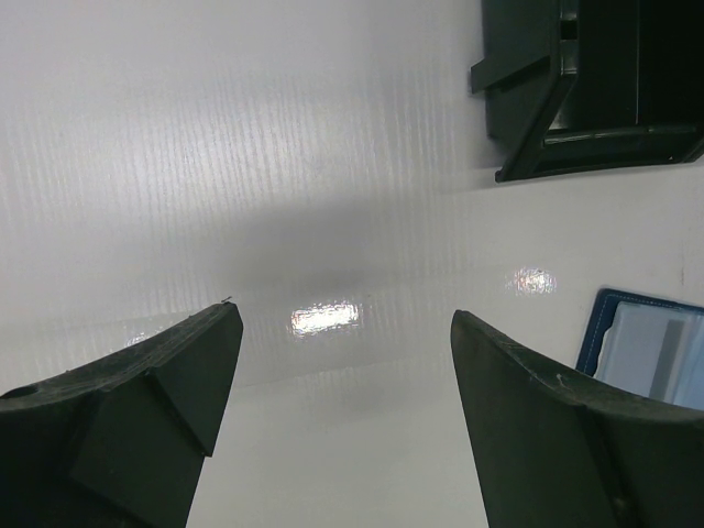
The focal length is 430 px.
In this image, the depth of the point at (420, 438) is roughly 26.9 cm.
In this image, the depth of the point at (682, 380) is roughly 29.2 cm.
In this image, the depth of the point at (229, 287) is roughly 23.3 cm.
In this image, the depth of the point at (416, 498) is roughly 27.6 cm.
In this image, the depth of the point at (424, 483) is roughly 27.5 cm.
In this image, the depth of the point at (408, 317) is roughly 25.4 cm.
